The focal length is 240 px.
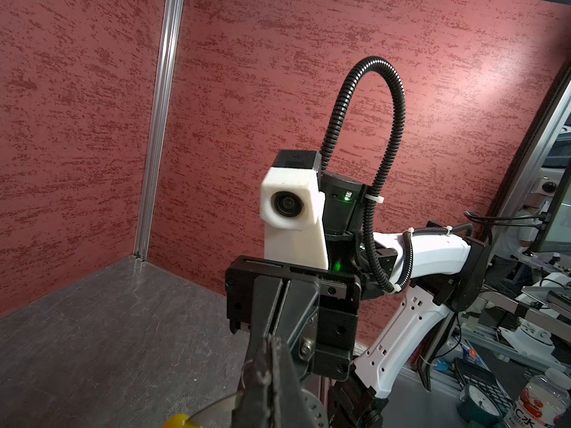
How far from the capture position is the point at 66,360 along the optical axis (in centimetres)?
45.7

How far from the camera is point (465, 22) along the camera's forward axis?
1.963ft

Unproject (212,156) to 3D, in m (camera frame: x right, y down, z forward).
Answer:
(-0.241, -0.176, 0.779)

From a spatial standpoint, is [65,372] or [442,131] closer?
[65,372]

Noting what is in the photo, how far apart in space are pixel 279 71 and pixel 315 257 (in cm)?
65.1

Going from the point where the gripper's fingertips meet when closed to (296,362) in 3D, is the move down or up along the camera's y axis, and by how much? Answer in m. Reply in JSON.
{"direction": "down", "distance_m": 0.036}

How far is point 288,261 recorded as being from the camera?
0.657 ft

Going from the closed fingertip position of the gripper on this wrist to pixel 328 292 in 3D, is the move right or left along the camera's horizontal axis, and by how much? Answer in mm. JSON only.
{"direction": "right", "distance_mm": 37}

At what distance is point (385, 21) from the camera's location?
2.050 ft

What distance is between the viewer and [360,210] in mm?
259

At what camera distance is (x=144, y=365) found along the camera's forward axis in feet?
1.642

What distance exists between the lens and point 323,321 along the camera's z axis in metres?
0.184

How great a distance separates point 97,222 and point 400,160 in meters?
0.881

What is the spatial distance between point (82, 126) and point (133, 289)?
16.91 inches

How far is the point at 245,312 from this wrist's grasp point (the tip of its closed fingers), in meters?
0.108

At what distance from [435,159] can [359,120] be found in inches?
8.72

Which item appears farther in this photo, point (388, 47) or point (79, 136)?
point (388, 47)

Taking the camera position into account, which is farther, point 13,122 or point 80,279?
point 80,279

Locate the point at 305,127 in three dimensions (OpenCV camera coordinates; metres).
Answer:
(0.055, -0.235, 0.708)

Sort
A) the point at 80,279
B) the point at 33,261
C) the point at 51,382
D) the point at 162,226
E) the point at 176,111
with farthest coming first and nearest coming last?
the point at 162,226 > the point at 176,111 > the point at 80,279 > the point at 33,261 > the point at 51,382

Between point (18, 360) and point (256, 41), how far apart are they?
87.8 cm

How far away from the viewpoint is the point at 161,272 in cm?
79.8

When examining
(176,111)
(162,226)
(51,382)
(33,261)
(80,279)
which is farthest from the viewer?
(162,226)

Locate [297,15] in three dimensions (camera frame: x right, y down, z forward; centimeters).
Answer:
(3.1, -50.5, 65.7)

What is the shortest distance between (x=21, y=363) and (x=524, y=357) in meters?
1.564

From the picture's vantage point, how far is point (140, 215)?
841 mm

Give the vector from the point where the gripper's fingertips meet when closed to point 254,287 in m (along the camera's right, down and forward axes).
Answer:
(-0.016, -0.003, 0.072)
